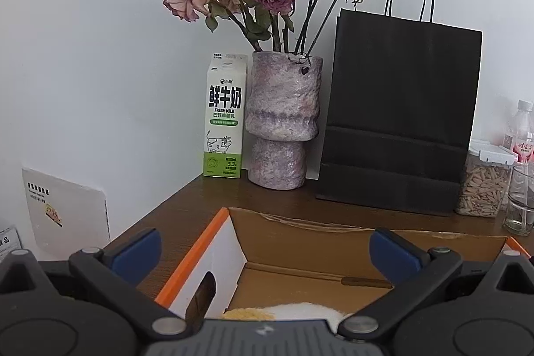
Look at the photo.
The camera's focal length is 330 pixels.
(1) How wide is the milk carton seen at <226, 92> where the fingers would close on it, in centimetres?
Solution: 7.3 centimetres
